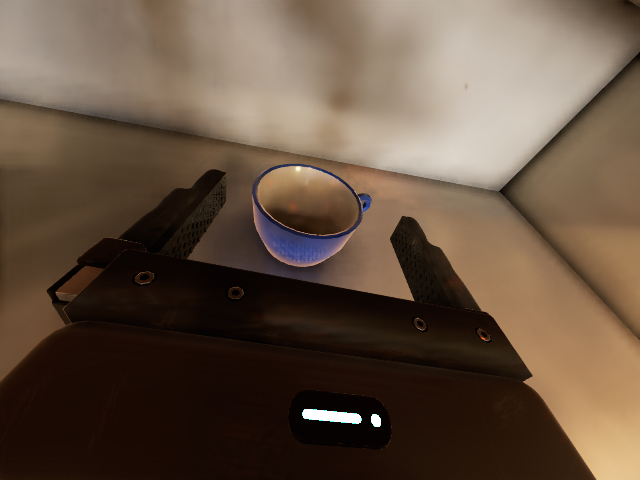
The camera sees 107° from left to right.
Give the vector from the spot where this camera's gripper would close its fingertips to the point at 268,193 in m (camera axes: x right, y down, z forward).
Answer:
(-0.044, -0.022, 0.063)

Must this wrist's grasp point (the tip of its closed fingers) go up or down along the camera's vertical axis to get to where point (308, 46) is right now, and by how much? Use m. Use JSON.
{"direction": "up", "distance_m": 0.195}

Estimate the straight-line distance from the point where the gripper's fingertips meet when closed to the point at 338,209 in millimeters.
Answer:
83

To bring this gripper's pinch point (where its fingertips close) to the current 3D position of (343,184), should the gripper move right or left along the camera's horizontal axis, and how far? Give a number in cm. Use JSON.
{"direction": "right", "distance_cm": 2.4}

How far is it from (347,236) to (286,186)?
8.6cm

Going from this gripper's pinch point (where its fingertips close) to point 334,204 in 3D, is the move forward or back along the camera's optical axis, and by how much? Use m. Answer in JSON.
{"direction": "forward", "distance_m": 0.082}

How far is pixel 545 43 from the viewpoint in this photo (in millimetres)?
283

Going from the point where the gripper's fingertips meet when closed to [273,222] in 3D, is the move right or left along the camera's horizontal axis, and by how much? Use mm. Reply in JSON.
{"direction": "left", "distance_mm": 29}

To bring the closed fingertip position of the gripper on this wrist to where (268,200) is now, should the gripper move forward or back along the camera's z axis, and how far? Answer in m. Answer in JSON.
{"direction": "forward", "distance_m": 0.068}

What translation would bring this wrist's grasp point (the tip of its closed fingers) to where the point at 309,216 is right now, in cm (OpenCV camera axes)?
(-0.8, -0.5, 9.8)

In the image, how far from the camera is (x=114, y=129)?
284mm

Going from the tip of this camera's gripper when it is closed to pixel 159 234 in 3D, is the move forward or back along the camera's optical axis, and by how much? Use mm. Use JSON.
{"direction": "back", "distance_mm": 68}

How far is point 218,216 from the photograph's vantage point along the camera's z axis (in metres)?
0.238

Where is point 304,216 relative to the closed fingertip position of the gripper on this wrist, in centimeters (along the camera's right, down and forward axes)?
(-1.4, -0.5, 9.9)

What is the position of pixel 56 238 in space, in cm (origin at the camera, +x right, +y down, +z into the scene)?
(-20.3, -0.1, 18.2)

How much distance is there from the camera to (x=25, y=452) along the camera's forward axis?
1.19 inches

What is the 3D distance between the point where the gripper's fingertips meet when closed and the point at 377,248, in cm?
13.7

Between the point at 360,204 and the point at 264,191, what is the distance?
0.275ft

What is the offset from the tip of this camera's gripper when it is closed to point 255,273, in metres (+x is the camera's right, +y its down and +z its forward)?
(-0.015, 0.029, -0.086)

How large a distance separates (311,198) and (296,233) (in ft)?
0.292
